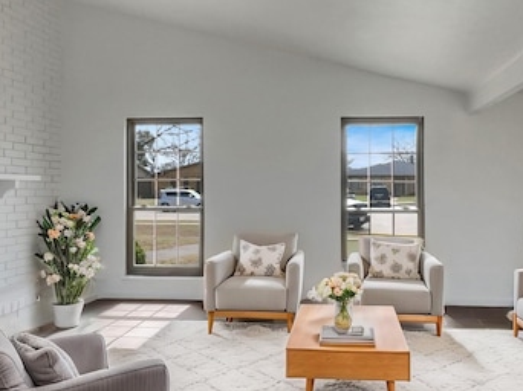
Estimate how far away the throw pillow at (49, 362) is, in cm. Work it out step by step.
Endpoints: (27, 332), (52, 384)
Physical size ≈ 23.5 cm
Apparent size = √((52 − 27)² + (384 − 332)²) = 58 px
Focal length ≈ 540 px
Distance = focal length × physical size / apparent size = 540 × 23.5 / 58 = 218.8 cm
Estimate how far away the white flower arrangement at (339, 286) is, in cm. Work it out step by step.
Endpoints: (312, 288), (362, 288)
Physical size ≈ 34.6 cm
Apparent size = 362 − 312 = 50 px
Distance = focal length × physical size / apparent size = 540 × 34.6 / 50 = 373.7 cm
